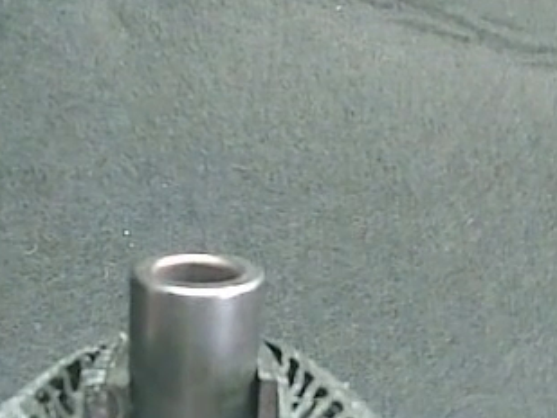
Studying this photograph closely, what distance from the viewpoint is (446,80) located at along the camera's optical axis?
32.8 cm

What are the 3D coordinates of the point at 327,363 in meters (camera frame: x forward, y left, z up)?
(0.281, -0.017, -0.053)

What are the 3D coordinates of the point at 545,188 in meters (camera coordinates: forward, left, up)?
(0.345, -0.108, 0.008)

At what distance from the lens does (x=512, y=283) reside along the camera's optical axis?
32.9 cm

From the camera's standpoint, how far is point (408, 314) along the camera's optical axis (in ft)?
0.99

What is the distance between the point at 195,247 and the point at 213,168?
28 millimetres

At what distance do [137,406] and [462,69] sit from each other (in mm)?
248

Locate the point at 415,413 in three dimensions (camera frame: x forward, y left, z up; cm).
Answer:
(29.6, -4.9, -7.3)

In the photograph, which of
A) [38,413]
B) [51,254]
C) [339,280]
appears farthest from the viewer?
[339,280]

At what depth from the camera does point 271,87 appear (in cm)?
28.7

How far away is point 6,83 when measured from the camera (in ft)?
0.79

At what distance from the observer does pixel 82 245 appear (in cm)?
24.4

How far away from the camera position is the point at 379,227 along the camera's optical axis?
0.987 feet

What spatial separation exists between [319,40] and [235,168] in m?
0.06

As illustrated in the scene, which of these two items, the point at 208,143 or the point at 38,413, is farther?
the point at 208,143

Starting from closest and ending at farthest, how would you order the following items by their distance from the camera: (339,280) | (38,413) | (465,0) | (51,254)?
(38,413), (51,254), (339,280), (465,0)

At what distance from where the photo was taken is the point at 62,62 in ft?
0.82

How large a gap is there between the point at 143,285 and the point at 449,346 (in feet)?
0.70

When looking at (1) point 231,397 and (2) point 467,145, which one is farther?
(2) point 467,145

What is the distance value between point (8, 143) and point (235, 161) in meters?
0.08

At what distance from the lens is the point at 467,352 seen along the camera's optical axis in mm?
313

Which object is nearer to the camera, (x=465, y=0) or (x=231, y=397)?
(x=231, y=397)

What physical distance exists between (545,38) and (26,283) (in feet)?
0.80
